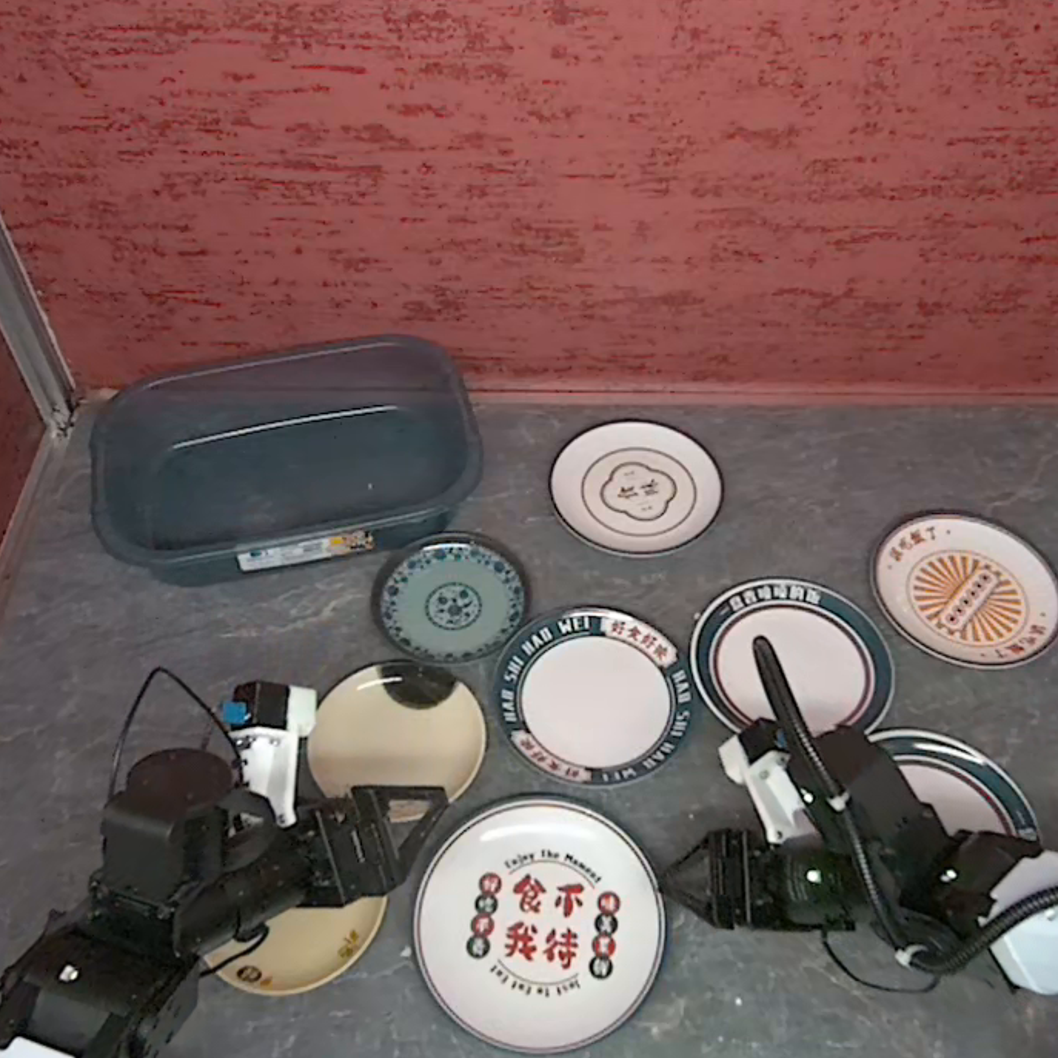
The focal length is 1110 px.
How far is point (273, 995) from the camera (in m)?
0.83
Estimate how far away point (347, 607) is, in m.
1.07
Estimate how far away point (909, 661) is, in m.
1.03
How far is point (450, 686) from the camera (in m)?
0.99
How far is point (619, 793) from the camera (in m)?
0.95
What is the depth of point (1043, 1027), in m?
0.83
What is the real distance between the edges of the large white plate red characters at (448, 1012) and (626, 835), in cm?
19.0
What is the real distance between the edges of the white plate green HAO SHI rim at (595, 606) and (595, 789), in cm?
17.8
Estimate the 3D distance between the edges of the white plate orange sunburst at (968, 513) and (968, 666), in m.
0.17
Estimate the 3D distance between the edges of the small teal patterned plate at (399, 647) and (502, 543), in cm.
14.5
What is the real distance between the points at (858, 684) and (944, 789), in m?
0.11
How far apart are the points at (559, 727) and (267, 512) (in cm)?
38.8
